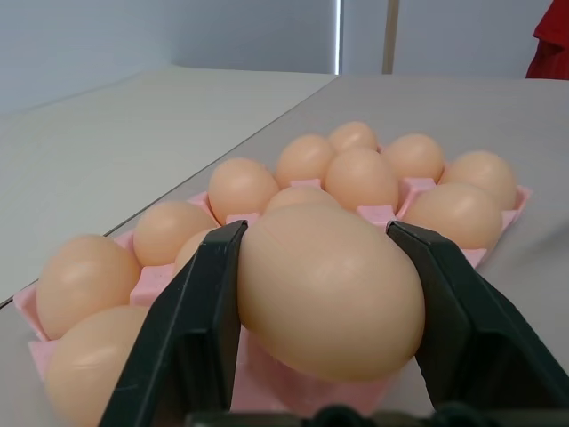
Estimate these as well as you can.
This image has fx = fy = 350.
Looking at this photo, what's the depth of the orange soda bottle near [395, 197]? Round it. I'd need a view that shows the orange soda bottle, and this one doesn't.
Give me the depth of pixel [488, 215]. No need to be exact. The range from the camera to pixel [488, 215] is 153 millimeters.
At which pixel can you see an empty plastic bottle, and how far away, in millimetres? No empty plastic bottle in view, so I can't say.
